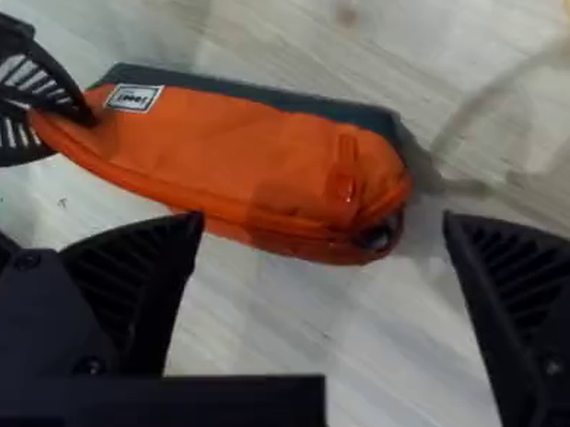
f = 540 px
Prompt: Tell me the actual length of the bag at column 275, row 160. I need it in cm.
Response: roughly 20.3 cm

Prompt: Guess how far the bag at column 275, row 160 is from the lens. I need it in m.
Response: roughly 0.264 m

